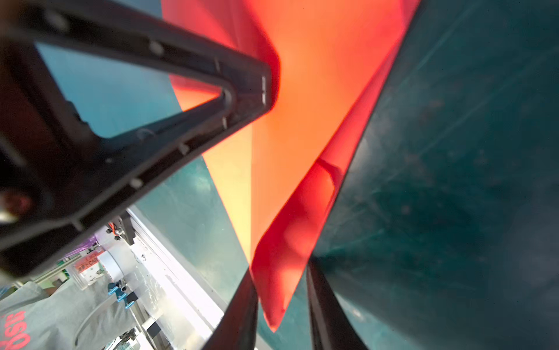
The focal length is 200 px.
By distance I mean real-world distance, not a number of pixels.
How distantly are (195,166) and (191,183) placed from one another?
0.057 ft

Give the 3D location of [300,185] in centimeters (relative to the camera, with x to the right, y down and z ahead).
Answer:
(0.8, 0.8, 7.7)

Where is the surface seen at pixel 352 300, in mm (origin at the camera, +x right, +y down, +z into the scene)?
(32, 58, 88)

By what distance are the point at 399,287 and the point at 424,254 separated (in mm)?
18

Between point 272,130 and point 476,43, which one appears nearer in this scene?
point 476,43

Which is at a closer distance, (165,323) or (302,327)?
(302,327)

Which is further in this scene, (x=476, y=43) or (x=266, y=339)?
(x=266, y=339)

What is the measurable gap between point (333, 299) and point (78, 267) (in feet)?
2.819

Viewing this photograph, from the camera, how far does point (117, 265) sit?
23.03 inches

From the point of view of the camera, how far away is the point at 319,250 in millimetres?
88

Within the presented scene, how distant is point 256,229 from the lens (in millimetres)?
104

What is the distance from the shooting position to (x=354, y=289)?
85 millimetres

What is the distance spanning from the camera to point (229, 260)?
146 millimetres

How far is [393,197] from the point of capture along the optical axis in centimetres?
6.1

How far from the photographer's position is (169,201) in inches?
6.75

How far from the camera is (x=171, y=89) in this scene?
0.367 feet

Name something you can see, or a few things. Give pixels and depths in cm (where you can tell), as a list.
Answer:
- grey shirt (45,305)
- orange label (86,263): 60.6 cm

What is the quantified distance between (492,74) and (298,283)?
0.108 meters
